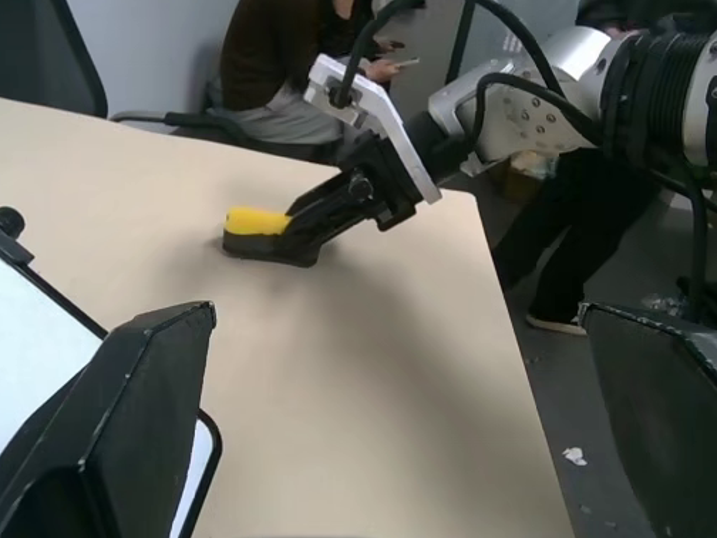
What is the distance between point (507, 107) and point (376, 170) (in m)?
0.086

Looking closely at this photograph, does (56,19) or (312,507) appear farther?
(56,19)

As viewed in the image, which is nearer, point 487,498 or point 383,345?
point 487,498

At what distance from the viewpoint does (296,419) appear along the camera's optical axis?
0.902 feet

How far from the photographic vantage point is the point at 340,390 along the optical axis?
0.298 meters

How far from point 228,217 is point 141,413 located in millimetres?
326

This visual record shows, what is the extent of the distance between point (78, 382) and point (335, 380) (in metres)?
0.242

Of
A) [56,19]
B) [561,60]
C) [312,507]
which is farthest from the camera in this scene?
[56,19]

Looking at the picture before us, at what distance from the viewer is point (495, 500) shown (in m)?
0.256

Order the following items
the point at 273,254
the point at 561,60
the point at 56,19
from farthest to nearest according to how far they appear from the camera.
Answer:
1. the point at 56,19
2. the point at 273,254
3. the point at 561,60

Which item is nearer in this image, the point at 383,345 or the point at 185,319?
the point at 185,319

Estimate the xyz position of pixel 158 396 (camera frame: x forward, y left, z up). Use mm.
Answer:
(76, 27, -17)

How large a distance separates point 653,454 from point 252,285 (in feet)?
1.019

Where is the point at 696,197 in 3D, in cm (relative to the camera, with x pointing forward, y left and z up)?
(28.4, -17.2, 3.7)

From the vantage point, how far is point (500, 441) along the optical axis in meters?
0.289

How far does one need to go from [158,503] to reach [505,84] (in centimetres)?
29.8

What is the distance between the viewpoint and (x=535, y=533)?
244 mm

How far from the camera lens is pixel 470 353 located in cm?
34.9

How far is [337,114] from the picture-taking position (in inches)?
13.22

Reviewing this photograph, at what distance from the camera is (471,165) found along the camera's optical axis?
1.167 feet

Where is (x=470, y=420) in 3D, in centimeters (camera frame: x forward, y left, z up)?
(29.8, -6.0, -8.1)

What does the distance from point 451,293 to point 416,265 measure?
0.135 ft

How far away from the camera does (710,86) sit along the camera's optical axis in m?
0.254
